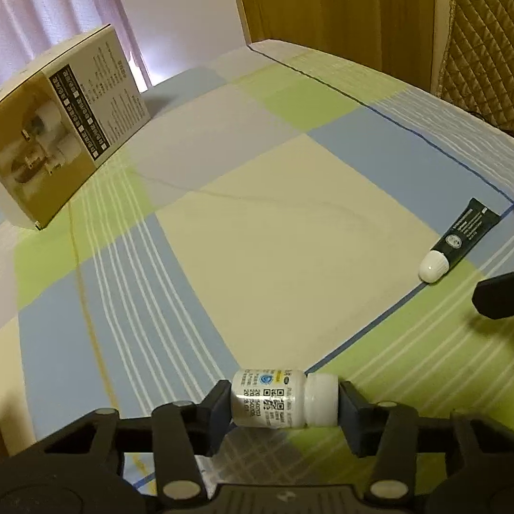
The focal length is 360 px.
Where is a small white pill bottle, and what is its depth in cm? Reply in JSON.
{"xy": [267, 397], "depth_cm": 14.1}
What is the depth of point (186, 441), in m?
0.08
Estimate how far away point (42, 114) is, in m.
0.23
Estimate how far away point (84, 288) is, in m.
0.23
